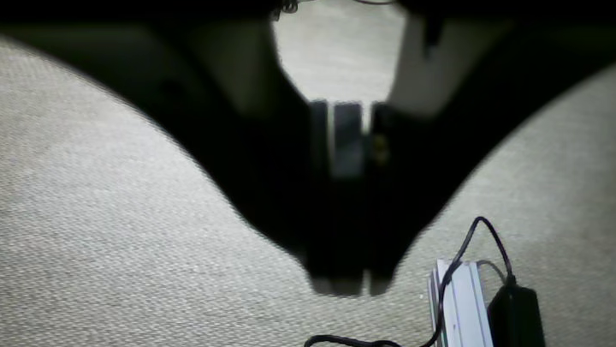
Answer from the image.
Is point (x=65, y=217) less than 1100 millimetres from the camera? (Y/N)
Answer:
Y.
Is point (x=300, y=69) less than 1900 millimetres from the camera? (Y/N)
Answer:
Y.
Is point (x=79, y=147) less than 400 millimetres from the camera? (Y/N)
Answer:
N.
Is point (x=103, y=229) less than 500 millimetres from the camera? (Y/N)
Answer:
N.
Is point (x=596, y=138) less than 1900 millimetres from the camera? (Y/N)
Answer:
Y.
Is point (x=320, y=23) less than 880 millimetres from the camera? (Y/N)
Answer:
N.
